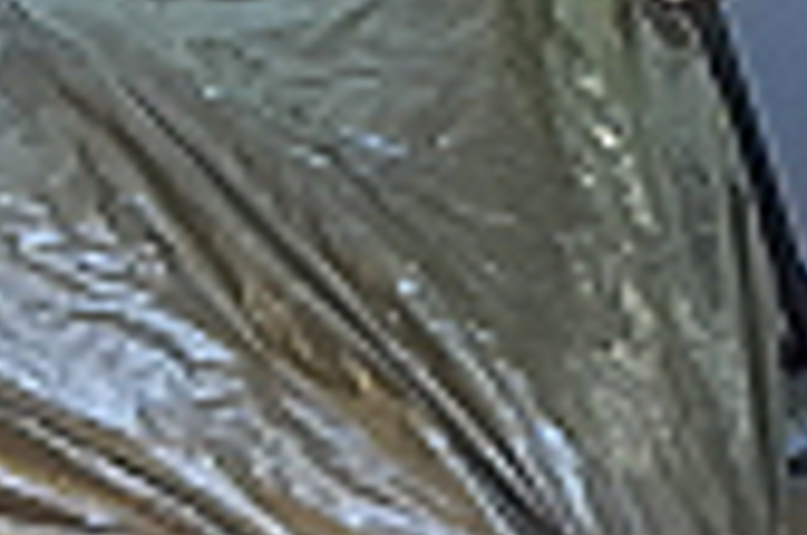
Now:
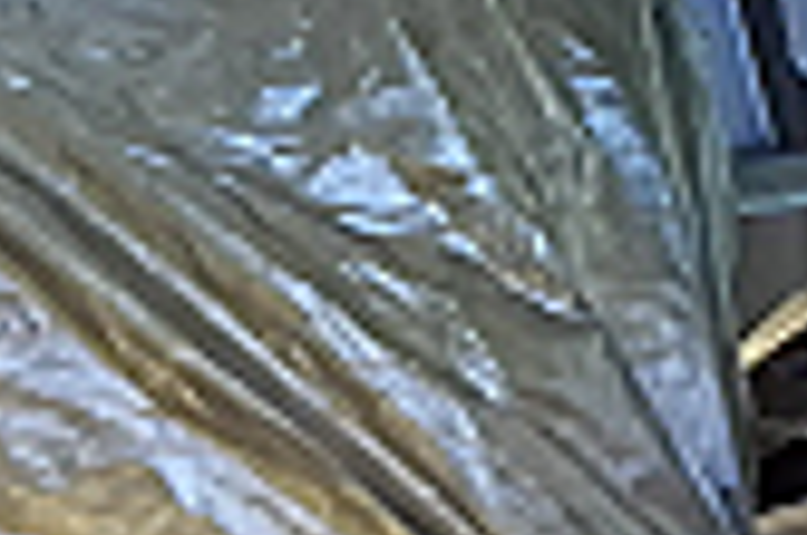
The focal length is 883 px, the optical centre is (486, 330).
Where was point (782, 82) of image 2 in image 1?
[797, 289]
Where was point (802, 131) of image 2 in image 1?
out of view
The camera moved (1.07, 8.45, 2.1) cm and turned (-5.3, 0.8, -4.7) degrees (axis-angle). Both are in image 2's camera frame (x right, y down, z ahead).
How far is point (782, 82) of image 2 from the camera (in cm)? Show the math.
Match in image 1: (797, 289)
Lens distortion: small
With the camera's turn undone = (797, 289) rotated by (5.3, -0.8, 4.7) degrees = (791, 232)
Shift in y = 232 − 82 = 150 px
Pixels from centre = 232 − 330 = -98 px
Depth = (focal length × move down − pixels from centre × move ahead) ÷ shift = (883 × 8.45 − (-98) × 2.1) ÷ 150 = (7461.35 − (-205.8)) ÷ 150 = 7667.15 ÷ 150 = 51.1 cm
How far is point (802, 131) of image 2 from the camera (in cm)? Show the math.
Match in image 1: out of view, so can't triangulate
Depth by eye ≈ 50.1 cm
